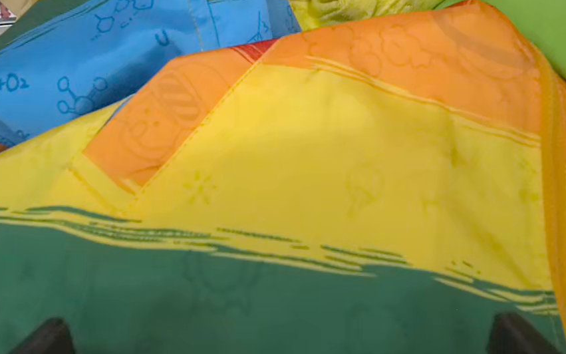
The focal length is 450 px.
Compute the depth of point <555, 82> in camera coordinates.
Around 18.9 cm

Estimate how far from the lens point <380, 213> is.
Around 14.2 cm

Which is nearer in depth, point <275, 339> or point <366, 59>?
Point <275, 339>

